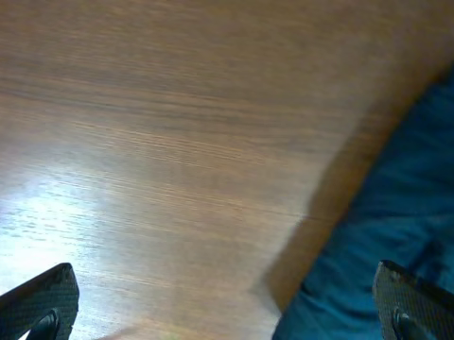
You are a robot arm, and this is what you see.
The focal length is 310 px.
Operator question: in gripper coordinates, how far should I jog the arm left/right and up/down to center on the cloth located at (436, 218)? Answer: Go 164mm right and 66mm down.
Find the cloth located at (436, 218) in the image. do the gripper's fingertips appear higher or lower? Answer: In the image, the gripper's fingertips appear lower than the cloth located at (436, 218).
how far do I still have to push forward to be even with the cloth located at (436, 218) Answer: Close to 127mm.
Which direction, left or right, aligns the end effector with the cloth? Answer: Right, that's it.
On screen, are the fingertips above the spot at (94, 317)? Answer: Yes.
